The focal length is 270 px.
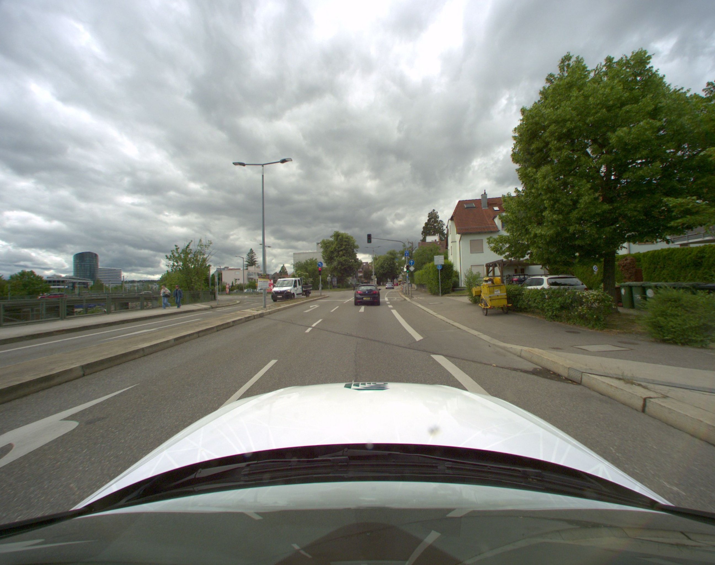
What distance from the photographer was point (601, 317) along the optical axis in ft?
23.4

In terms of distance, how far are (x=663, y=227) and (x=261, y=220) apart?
51.7 ft

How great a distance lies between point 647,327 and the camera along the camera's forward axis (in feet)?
18.2

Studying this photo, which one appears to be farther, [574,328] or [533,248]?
[533,248]

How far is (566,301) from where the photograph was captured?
786cm

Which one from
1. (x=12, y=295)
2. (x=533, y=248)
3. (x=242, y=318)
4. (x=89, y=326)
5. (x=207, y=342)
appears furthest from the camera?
(x=12, y=295)

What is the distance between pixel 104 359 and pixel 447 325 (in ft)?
29.4

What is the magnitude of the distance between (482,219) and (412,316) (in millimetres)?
22819

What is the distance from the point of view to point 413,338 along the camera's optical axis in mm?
7269

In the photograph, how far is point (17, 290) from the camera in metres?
61.3

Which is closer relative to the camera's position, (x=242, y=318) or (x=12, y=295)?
(x=242, y=318)

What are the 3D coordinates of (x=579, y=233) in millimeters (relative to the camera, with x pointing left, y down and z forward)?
(-5800, -1254, 7132)

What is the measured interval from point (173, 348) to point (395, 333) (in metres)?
5.76

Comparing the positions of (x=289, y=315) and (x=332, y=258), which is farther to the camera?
(x=332, y=258)

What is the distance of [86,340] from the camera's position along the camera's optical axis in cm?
865

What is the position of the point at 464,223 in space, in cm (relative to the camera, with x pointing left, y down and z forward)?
(-1135, -629, 2978)

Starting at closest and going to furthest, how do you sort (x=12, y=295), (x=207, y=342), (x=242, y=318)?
(x=207, y=342) → (x=242, y=318) → (x=12, y=295)

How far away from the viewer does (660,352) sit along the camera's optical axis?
475 cm

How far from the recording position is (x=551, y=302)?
8485 millimetres

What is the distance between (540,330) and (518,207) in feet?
13.1

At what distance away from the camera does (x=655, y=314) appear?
5.45m

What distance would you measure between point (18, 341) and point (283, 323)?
8531 millimetres

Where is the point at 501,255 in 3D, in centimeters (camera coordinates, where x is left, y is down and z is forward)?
(-532, -98, 1023)
